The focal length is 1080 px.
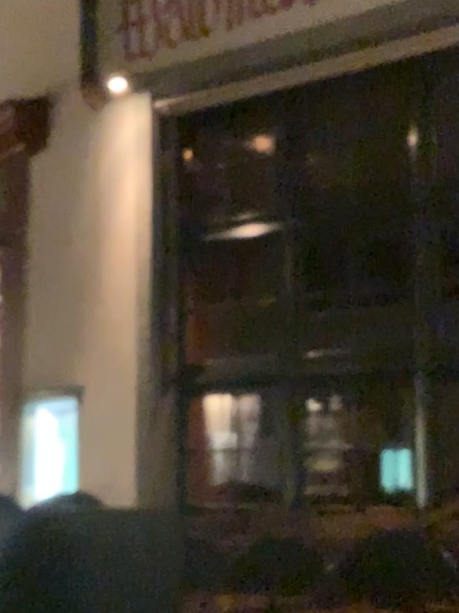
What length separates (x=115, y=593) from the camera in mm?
4978

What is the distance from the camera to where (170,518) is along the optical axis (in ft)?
16.0

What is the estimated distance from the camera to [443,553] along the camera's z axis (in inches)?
163

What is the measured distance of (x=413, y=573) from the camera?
411 cm

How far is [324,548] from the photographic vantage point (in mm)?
4619
